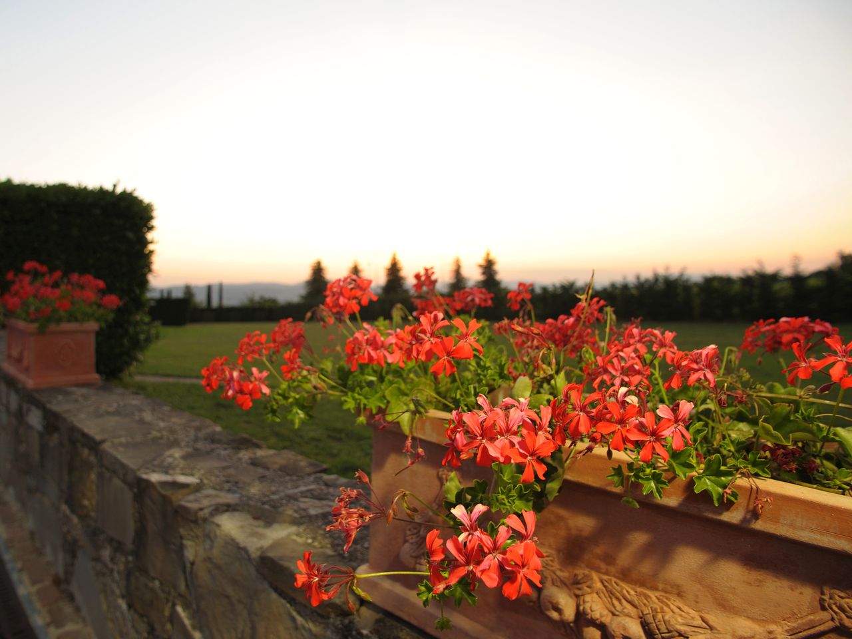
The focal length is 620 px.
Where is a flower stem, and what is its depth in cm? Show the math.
Location: (389, 574)
Endpoints: (355, 575), (428, 572)
Span in pixels = √((428 - 355)² + (575 - 572)²) = 73 px
Actual span ≈ 6.0 cm
Depth = focal length × actual span / span in pixels = 620 × 6.0 / 73 = 51.0 cm
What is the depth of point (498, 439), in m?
0.428
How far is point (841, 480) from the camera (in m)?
0.456
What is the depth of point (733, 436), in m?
0.506
